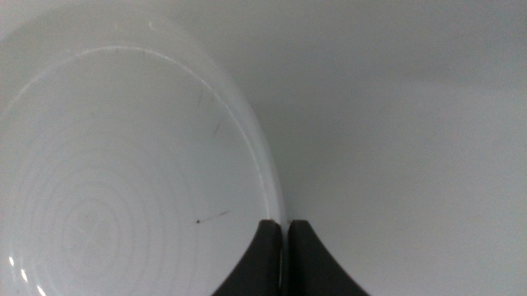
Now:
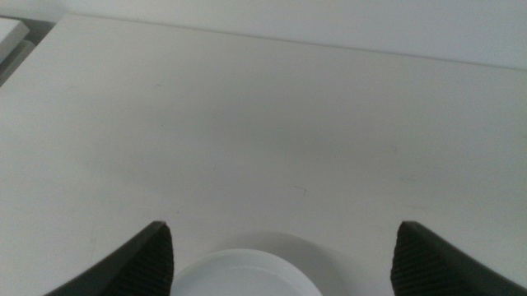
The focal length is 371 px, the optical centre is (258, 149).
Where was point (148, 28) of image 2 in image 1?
out of view
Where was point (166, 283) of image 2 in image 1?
on the gripper
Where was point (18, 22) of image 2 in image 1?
out of view
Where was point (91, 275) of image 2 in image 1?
on the gripper
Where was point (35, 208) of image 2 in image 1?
out of view
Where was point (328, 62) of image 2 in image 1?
out of view
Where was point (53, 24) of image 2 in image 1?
out of view
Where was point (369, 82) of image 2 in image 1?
out of view
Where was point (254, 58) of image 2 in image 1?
out of view
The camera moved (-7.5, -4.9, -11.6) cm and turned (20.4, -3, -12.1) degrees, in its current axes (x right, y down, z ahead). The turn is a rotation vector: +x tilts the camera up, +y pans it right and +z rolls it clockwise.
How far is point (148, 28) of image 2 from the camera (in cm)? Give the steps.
Same point in image 1: out of view, so can't triangulate
Estimated depth ≈ 62.4 cm
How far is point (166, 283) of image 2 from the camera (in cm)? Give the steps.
Same point in image 1: it moves with the camera, so can't triangulate
Estimated depth ≈ 11.4 cm
